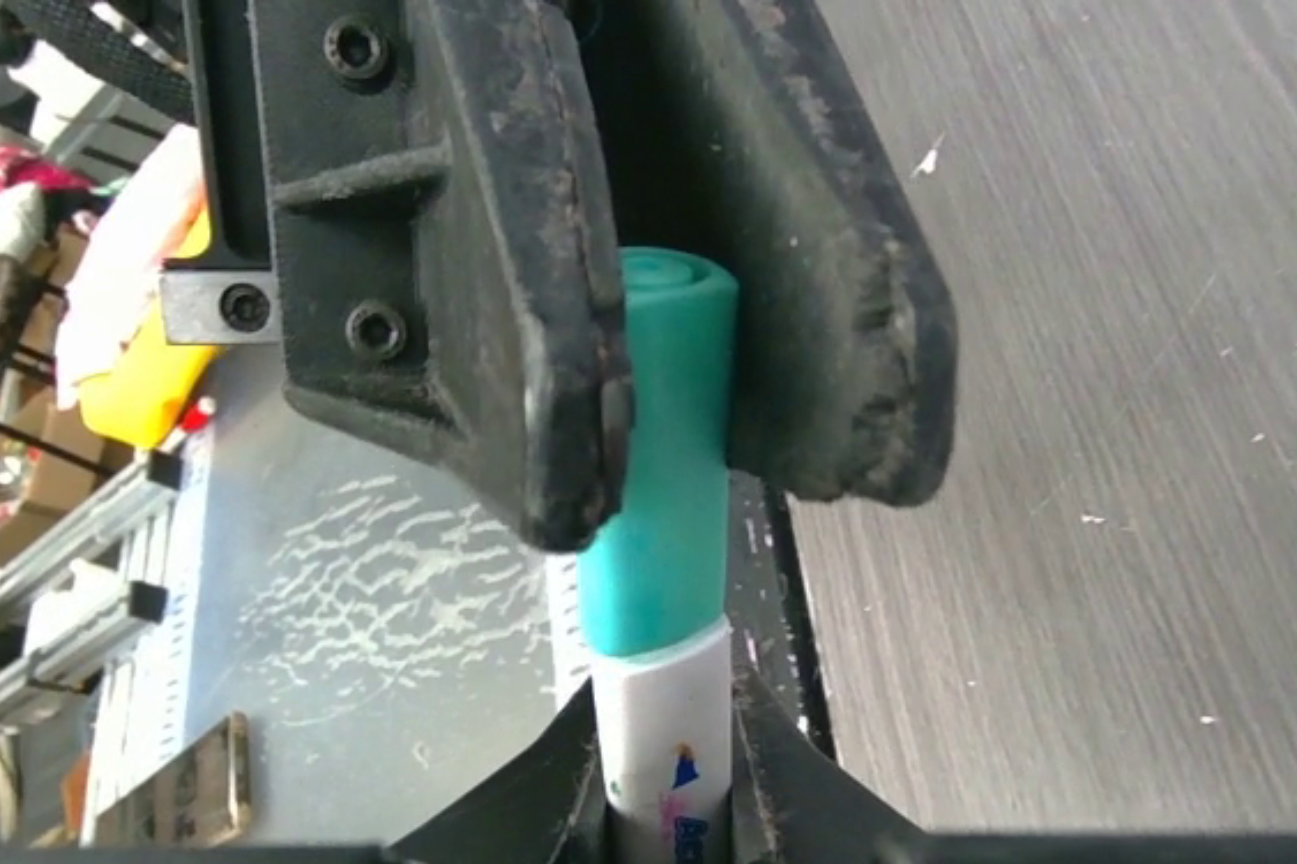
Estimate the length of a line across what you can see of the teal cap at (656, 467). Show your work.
True size: about 3.3 cm
Edges: (648, 650), (666, 252)
Size in the image = sqrt((666 - 648)^2 + (650 - 252)^2) = 398 px
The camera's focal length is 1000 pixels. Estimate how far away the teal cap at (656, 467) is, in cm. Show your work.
Depth = focal length * true size / size in the image = 1000 * 3.3 / 398 = 8.3 cm
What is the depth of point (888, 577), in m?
0.392
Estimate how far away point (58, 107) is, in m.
1.232
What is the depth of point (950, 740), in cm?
35.6
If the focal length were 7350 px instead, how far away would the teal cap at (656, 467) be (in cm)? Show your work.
Depth = focal length * true size / size in the image = 7350 * 3.3 / 398 = 60.9 cm
